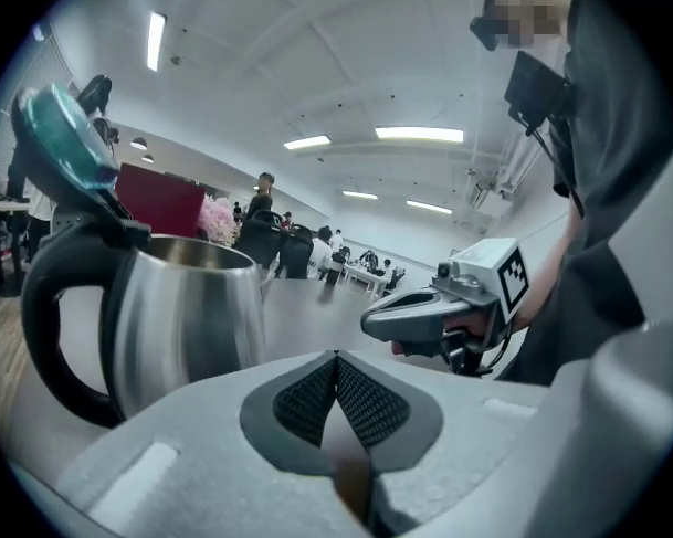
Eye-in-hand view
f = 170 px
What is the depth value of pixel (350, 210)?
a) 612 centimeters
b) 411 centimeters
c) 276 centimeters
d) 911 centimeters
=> a) 612 centimeters
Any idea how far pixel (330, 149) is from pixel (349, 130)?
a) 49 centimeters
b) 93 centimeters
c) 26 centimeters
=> b) 93 centimeters
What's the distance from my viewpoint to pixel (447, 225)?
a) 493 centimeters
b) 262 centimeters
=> a) 493 centimeters
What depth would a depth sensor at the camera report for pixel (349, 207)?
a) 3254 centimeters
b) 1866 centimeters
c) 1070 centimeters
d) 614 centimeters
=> d) 614 centimeters
